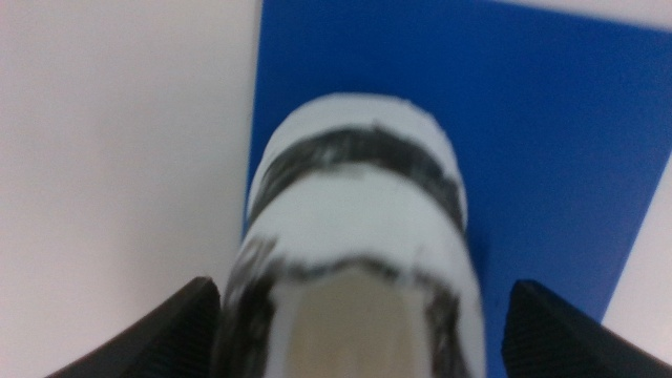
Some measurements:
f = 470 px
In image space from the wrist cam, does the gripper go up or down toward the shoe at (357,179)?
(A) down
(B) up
B
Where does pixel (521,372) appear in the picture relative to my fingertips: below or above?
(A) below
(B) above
A
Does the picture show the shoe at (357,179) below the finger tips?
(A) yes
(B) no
B
